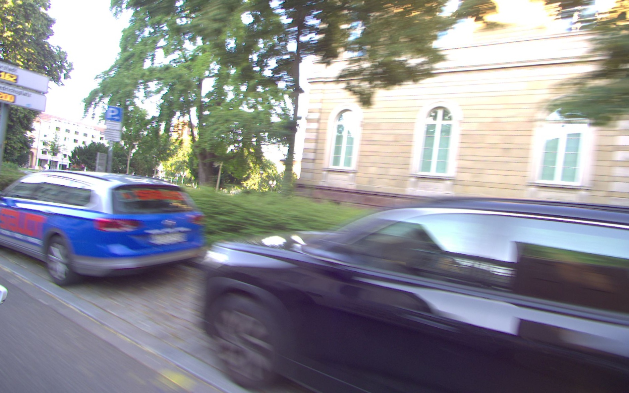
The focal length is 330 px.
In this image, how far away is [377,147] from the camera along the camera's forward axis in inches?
706

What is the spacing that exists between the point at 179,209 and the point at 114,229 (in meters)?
0.85

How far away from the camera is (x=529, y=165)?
1433 centimetres

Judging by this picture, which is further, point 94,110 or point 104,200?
point 94,110

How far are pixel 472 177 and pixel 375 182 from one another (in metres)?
4.78

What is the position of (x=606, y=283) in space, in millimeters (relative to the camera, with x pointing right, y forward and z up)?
(2300, 2561, -662)

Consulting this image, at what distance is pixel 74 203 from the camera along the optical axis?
14.7 feet

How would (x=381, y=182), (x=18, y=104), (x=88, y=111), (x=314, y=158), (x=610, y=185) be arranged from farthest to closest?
(x=314, y=158) → (x=381, y=182) → (x=88, y=111) → (x=610, y=185) → (x=18, y=104)

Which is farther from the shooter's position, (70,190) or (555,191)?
(555,191)

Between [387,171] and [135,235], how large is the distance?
584 inches

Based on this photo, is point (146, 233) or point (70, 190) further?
point (70, 190)

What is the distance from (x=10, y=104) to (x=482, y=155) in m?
17.5

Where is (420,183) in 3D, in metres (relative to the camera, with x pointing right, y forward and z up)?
(5.34, 16.63, 0.64)

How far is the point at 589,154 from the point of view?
13304 millimetres

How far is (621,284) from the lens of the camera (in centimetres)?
243

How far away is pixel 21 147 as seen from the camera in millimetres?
36205

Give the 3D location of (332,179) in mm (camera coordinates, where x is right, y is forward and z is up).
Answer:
(1027, 19180, 935)

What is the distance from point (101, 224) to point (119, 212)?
0.25m

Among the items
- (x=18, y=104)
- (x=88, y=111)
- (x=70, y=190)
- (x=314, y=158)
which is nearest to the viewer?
(x=70, y=190)

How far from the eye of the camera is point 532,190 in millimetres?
14115

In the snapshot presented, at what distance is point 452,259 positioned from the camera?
3178mm

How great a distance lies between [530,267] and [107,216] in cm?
437

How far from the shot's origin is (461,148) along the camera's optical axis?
15799 mm
